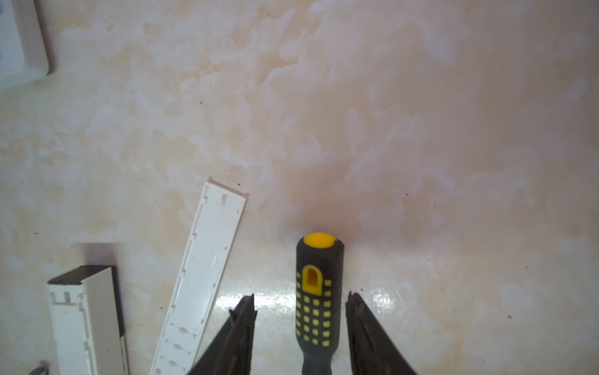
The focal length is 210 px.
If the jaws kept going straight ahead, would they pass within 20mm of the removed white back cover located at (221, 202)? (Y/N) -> N
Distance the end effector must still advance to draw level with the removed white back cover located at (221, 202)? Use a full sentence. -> Along the tool axis, the removed white back cover located at (221, 202) sits beyond the tool tip by 57mm.
